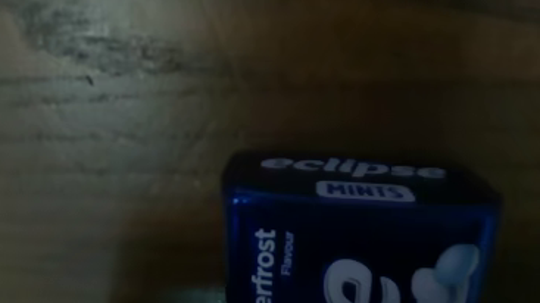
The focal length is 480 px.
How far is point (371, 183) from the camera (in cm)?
7.1
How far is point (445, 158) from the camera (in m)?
0.088
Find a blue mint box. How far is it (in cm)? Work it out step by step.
Position in the image: (359, 296)
Endpoints: (227, 296), (477, 296)
Size in the image = 477 - 227 = 250 px
Physical size ≈ 3.5 cm
Distance = focal length × physical size / size in the image = 480 × 3.5 / 250 = 6.7 cm
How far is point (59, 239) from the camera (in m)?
0.093
